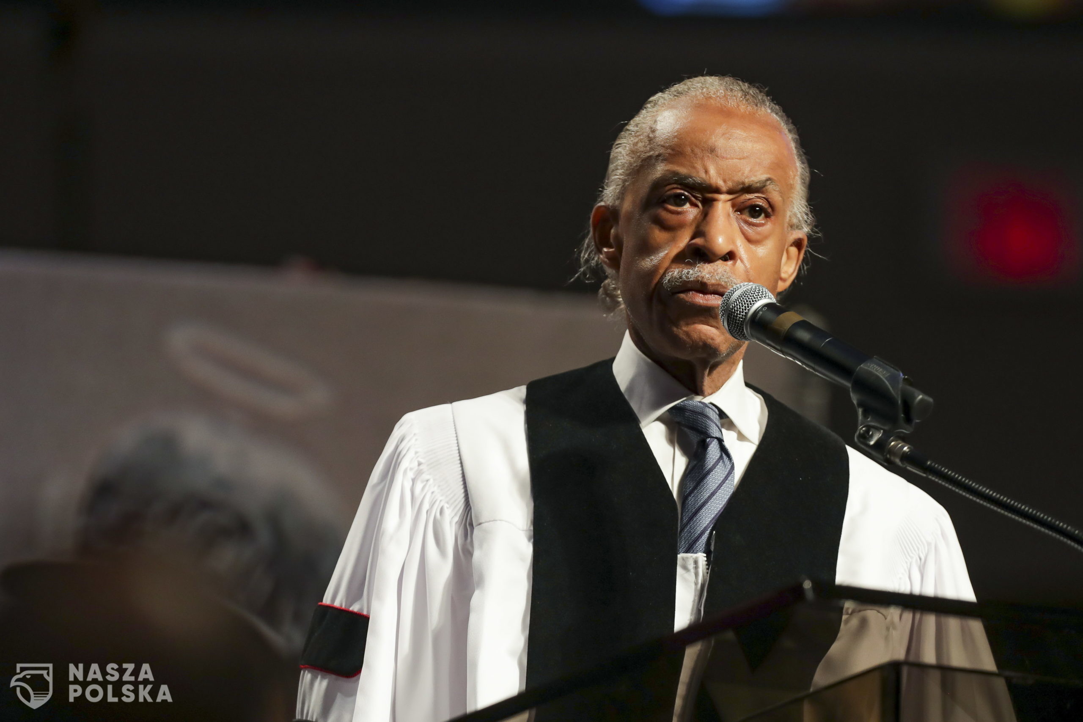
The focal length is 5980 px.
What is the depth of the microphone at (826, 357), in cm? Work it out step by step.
Opposite edges: (724, 295), (925, 419)
Physical span across the line of sight ≈ 17.5 cm
Span in pixels = √((925 − 724)² + (419 − 295)²) = 236 px
Depth = focal length × physical span / span in pixels = 5980 × 17.5 / 236 = 443.4 cm
